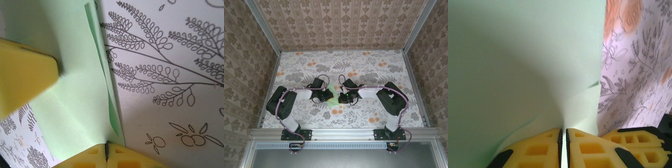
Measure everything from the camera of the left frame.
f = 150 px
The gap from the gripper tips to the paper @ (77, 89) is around 4.2 cm.
